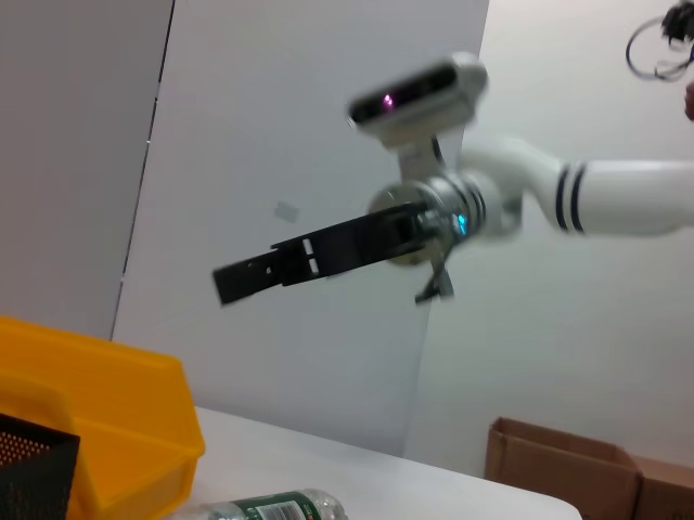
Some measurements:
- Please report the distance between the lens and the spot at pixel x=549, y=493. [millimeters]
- ~2386 millimeters.
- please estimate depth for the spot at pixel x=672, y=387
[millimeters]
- ~2656 millimeters.
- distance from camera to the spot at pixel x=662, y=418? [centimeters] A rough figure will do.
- ~266 centimeters.
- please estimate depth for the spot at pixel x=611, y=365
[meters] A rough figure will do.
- ~2.68 meters.
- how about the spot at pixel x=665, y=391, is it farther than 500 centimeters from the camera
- No.
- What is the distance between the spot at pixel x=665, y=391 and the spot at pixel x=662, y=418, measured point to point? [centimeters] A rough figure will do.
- ~11 centimeters.
